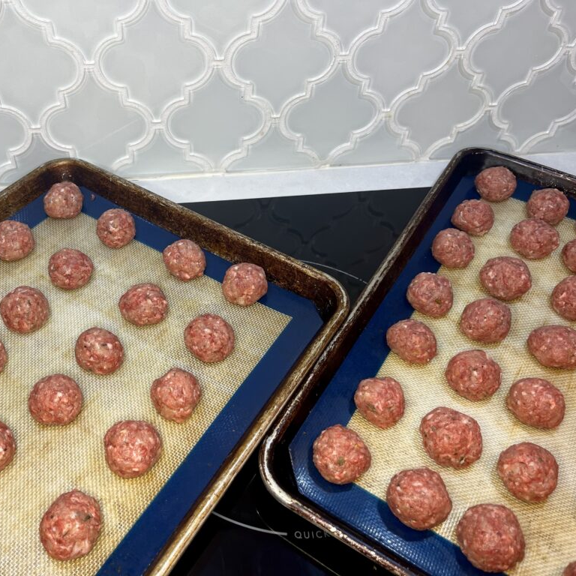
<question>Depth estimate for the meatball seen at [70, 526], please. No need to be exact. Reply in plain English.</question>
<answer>Looks like 481 millimetres.</answer>
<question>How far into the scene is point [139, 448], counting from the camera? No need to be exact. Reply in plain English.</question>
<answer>Close to 507 millimetres.</answer>
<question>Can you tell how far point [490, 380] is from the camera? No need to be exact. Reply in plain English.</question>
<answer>The camera is 541 millimetres from point [490, 380].</answer>
